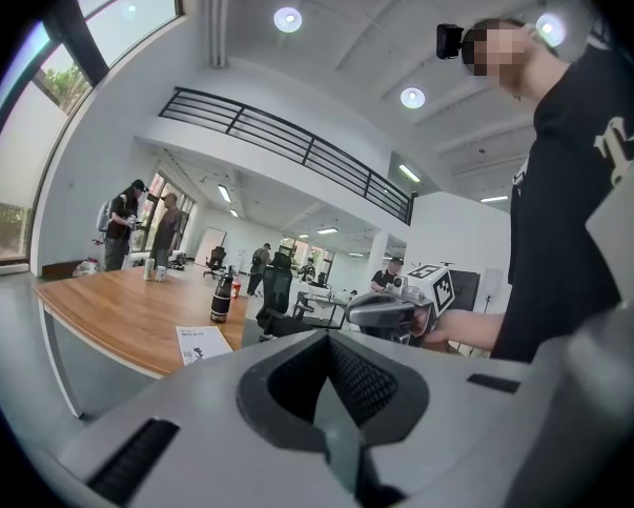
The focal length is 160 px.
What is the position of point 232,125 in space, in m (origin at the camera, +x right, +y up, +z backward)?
(-1.582, 2.357, -2.267)

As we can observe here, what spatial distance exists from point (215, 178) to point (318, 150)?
8.846 feet

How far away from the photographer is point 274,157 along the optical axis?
2.466m

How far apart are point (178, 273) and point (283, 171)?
4.332m

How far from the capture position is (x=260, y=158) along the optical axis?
238.0 centimetres

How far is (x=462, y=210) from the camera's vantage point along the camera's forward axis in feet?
8.555

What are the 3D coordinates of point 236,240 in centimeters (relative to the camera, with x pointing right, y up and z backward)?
(-338.9, 56.3, -625.8)

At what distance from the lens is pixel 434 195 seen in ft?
10.872

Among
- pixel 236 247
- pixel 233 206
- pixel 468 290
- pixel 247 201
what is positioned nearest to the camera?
pixel 468 290

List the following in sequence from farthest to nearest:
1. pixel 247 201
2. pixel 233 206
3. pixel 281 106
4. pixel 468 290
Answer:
pixel 233 206 → pixel 247 201 → pixel 281 106 → pixel 468 290

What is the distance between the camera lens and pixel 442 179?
14.892ft

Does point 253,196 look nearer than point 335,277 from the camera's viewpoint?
Yes

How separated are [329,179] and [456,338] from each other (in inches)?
121.96

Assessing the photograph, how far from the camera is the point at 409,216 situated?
387.8 cm

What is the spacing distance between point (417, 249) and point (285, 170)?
3.390 meters

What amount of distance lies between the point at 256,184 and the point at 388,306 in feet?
13.223

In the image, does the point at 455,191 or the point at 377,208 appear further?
the point at 455,191

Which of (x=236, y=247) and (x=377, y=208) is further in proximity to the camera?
(x=236, y=247)

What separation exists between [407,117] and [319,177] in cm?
398.6

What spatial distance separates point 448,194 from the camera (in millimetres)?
2973

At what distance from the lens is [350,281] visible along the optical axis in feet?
20.140

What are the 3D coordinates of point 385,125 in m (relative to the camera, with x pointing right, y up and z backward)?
(1.836, 3.529, -3.396)

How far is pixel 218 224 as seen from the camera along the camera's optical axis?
6029mm
